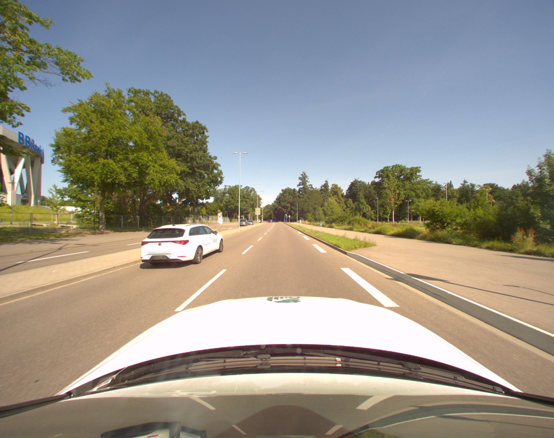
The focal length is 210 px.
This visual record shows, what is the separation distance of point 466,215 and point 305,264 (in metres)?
13.2

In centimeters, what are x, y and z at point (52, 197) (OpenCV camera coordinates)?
(-3674, -325, 3336)

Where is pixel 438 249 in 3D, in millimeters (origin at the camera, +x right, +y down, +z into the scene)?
(7065, 1416, 9289)

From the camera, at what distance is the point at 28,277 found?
18.3 ft

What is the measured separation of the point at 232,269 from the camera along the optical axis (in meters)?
6.39

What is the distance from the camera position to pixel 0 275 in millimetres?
6538

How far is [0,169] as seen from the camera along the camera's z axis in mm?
61603

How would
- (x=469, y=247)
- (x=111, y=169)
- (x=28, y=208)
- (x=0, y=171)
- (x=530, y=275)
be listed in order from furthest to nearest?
(x=0, y=171), (x=28, y=208), (x=111, y=169), (x=469, y=247), (x=530, y=275)

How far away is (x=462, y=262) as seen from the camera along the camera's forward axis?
21.0 feet

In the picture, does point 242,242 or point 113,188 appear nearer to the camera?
point 242,242

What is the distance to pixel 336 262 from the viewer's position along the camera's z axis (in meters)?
7.20

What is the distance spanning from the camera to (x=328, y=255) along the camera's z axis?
8673mm

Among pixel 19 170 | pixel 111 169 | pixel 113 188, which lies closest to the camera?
pixel 111 169

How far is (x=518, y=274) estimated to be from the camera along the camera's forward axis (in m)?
4.99

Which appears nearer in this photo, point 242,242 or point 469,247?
point 469,247

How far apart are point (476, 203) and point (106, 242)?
1872 inches

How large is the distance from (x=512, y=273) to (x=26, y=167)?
3827 inches

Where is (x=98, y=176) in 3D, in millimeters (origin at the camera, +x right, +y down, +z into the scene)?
(-17112, -3848, 19433)

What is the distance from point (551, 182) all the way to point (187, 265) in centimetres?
1488

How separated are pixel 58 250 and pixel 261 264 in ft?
47.6

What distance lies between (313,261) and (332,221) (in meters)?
33.1

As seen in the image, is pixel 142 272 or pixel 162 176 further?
pixel 162 176

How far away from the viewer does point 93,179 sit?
63.0ft
